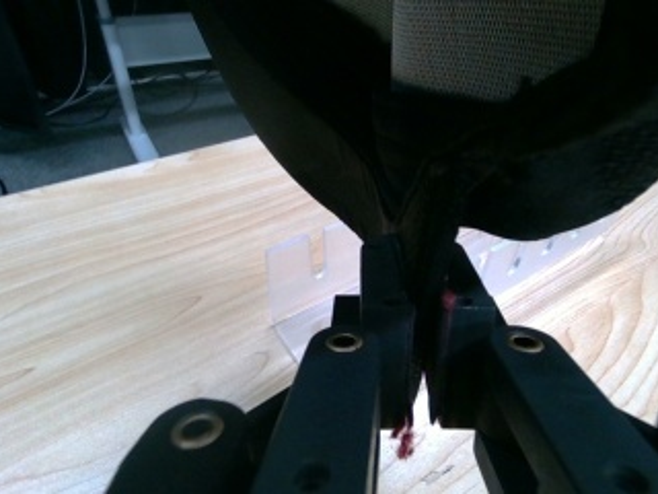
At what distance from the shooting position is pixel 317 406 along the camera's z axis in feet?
0.197

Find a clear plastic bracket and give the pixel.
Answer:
[301,283]

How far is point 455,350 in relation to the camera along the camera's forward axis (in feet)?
0.260

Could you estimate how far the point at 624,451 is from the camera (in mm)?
50

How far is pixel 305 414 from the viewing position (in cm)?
5.9

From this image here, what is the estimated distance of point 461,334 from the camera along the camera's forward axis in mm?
78
